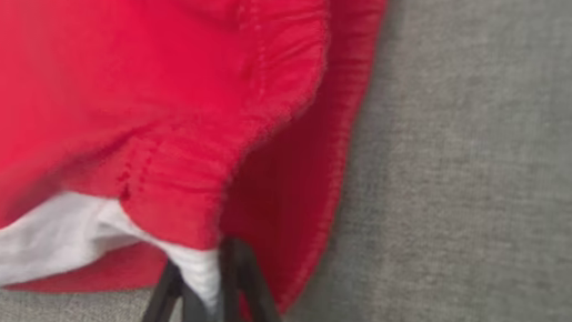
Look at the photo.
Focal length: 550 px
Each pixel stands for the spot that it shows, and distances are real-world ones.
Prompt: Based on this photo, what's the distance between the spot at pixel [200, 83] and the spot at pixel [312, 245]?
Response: 50 mm

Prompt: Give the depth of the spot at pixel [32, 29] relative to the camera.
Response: 180 mm

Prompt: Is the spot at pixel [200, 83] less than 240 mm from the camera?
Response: yep

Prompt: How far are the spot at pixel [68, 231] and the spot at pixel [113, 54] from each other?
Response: 52 mm

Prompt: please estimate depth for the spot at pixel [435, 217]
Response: 109 mm

